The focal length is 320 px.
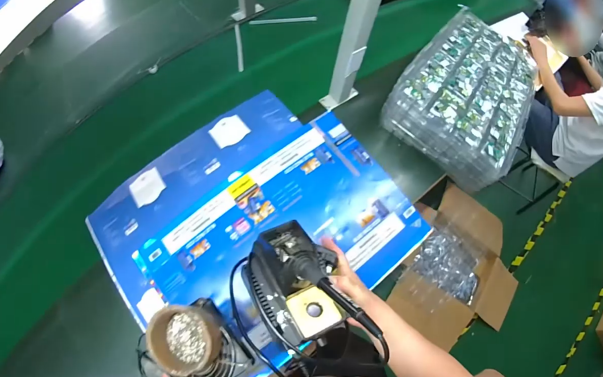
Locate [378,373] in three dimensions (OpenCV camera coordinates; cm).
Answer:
(12.2, 30.1, 43.7)

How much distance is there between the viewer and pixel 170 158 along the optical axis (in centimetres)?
69.2

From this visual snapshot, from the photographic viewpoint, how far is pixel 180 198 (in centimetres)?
64.5

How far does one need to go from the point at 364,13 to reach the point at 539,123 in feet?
3.38

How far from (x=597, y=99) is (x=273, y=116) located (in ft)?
3.43

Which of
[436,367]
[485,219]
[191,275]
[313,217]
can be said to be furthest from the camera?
[485,219]

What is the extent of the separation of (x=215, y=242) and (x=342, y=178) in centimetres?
30.7

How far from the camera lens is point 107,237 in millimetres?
608

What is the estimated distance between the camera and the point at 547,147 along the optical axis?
1025mm

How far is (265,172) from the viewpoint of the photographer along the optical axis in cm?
67.7

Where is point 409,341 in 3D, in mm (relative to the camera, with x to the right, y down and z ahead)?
(153, 218, 394)

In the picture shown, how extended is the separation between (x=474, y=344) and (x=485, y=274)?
1.123ft

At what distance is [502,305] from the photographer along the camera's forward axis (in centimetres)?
124.4

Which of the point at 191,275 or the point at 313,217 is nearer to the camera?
the point at 191,275

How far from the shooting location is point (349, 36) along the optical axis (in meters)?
0.56

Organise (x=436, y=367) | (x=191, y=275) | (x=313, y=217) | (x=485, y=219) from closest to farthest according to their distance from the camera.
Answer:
1. (x=436, y=367)
2. (x=191, y=275)
3. (x=313, y=217)
4. (x=485, y=219)

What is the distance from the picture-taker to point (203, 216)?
2.085 feet

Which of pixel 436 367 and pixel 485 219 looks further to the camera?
pixel 485 219

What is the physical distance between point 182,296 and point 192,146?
13.23 inches

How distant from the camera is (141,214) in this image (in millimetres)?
633

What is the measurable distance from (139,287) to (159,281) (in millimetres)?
53

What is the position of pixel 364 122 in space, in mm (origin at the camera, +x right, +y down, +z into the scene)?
(151, -163, 755)
